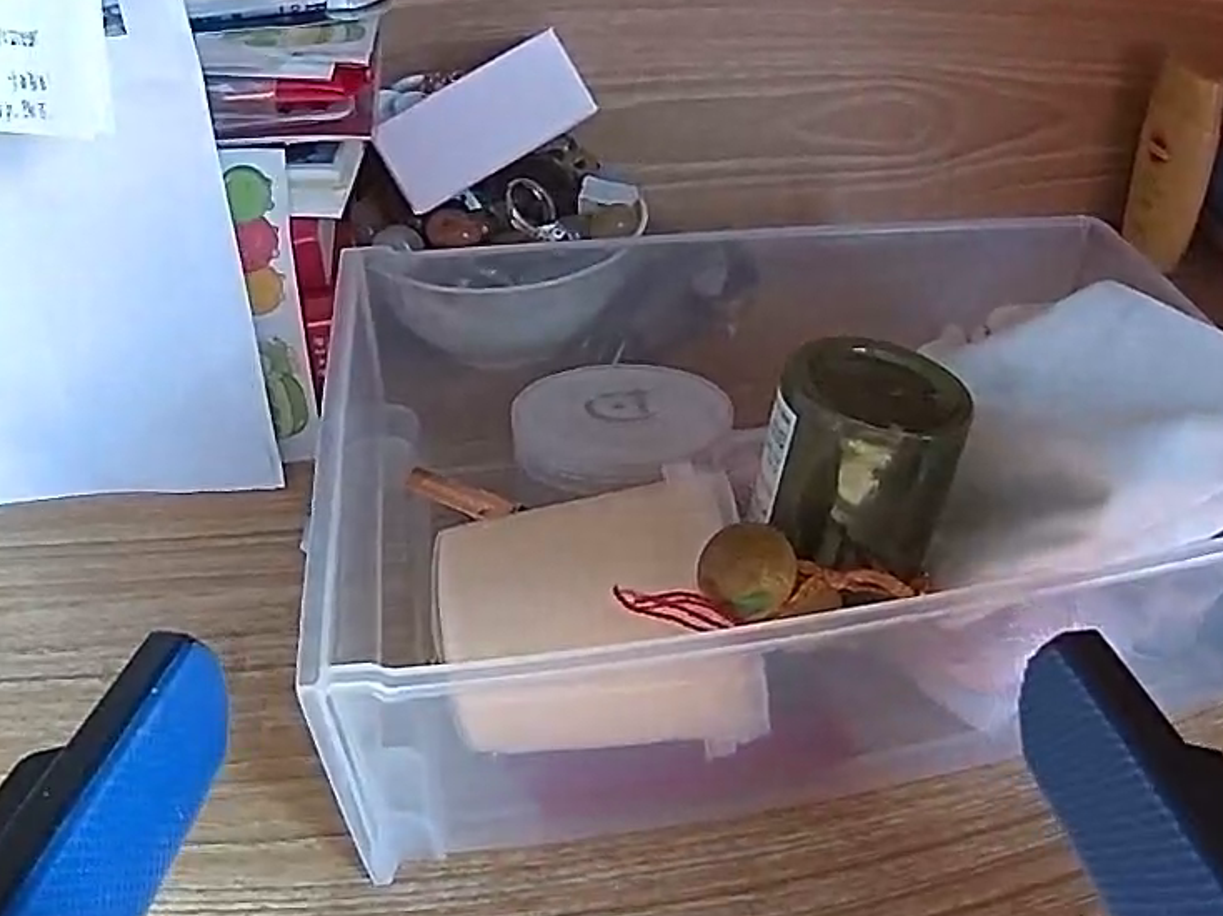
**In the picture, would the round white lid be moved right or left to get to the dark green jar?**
right

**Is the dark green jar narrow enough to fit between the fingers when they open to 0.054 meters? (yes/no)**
yes

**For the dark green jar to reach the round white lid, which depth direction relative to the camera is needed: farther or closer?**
farther

